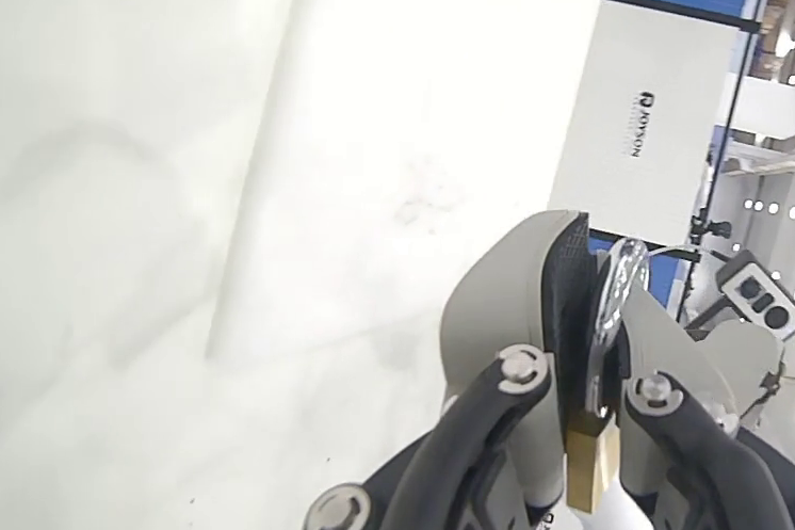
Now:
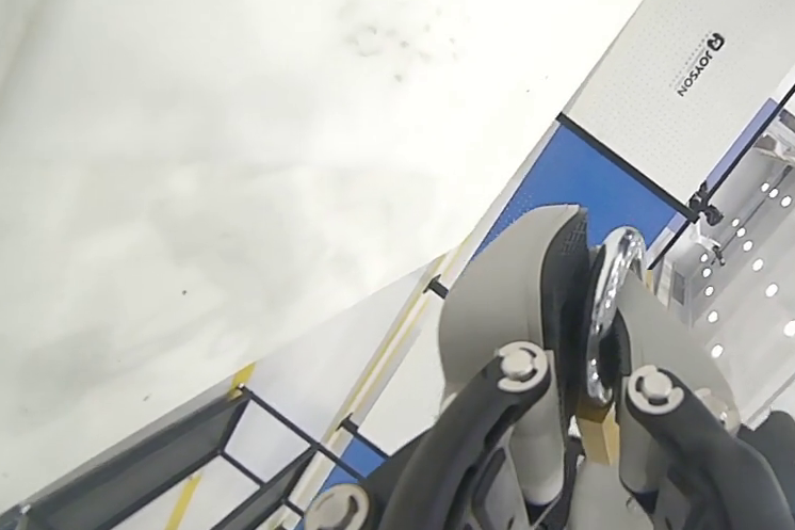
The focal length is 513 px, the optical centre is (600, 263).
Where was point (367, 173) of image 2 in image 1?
[427, 316]
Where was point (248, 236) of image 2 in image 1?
[362, 396]
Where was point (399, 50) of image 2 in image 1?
[427, 211]
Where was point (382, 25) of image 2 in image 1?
[413, 197]
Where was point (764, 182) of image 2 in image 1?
[746, 200]
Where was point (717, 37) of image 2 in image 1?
[646, 95]
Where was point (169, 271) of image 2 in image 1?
[319, 442]
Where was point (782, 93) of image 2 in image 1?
[724, 116]
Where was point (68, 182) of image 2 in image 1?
[256, 385]
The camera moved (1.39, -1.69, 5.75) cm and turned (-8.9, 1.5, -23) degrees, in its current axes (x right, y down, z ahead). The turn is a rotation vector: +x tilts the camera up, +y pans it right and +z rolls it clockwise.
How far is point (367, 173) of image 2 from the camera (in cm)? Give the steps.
In image 1: (427, 316)
Lens distortion: small
Corrected for the turn = (427, 316) rotated by (8.9, -1.5, 23) degrees = (420, 163)
Shift in x = 420 - 367 = 53 px
Pixels from centre = 420 - 600 = -180 px
Depth = (focal length * move right - pixels from centre * move ahead) / shift = (513 * 1.39 - (-180) * 5.75) / 53 = (713.07 - (-1035)) / 53 = 1748.07 / 53 = 33.0 cm
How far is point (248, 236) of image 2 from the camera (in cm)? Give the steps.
In image 1: (362, 396)
Lens distortion: too large to triangulate
Estimated depth ≈ 25.9 cm
